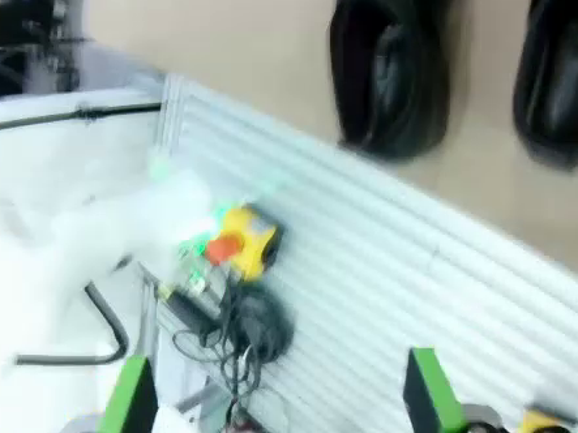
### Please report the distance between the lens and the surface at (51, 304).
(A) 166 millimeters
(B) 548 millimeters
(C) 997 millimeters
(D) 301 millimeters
B

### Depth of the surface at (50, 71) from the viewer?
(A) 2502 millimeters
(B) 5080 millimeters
A

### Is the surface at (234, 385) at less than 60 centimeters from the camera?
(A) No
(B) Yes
A

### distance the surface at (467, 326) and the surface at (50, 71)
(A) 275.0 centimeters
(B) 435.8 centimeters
A

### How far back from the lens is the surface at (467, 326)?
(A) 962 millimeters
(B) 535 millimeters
B

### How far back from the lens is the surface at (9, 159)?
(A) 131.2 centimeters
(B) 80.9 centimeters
B

